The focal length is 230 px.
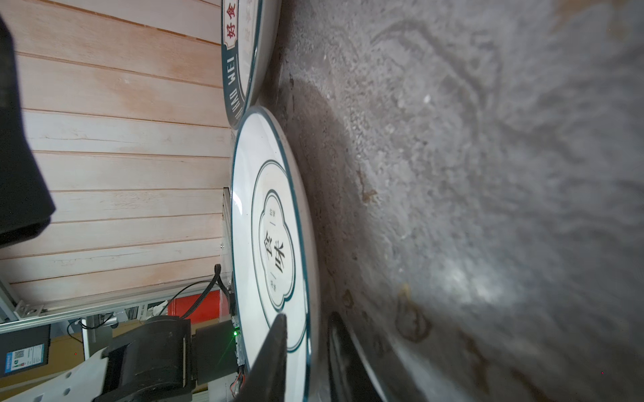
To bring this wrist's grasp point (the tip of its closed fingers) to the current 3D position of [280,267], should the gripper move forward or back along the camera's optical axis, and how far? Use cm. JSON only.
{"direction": "forward", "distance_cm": 4.7}

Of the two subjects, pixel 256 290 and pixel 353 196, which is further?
pixel 256 290

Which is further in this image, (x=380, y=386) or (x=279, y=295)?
(x=279, y=295)

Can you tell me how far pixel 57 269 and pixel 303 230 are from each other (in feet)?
2.23

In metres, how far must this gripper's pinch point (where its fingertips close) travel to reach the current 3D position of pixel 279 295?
0.05

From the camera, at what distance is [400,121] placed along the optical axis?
0.232ft

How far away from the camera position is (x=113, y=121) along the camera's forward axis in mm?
387

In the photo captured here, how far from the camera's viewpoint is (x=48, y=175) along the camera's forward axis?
0.39 meters

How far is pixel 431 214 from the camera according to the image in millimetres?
63

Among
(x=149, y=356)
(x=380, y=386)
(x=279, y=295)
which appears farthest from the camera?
(x=149, y=356)

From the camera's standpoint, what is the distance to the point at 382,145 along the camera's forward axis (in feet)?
0.26

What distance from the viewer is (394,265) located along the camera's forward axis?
0.07 m

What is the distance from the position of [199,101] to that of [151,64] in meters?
0.08

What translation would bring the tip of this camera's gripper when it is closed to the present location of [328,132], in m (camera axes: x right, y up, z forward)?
(0.012, 0.080, 0.014)

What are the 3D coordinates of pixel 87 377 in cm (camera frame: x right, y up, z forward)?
(-23.0, -17.9, 23.6)

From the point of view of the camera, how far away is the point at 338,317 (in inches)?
3.40

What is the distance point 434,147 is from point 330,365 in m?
0.08

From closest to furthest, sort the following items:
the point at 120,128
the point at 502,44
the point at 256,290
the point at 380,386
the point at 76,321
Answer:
the point at 502,44
the point at 380,386
the point at 256,290
the point at 120,128
the point at 76,321

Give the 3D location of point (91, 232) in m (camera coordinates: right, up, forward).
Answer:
(-0.449, -0.069, 0.471)

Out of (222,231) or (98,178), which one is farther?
(222,231)

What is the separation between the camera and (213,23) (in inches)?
14.38

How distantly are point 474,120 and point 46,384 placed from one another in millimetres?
425

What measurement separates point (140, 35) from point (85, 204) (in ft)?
1.04

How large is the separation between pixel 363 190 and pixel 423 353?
0.172 feet

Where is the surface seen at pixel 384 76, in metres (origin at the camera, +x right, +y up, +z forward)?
(0.027, 0.039, 0.076)

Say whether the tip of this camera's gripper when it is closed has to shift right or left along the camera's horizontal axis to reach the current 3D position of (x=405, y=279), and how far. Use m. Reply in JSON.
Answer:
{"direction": "right", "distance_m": 0.033}

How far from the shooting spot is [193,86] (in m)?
0.40
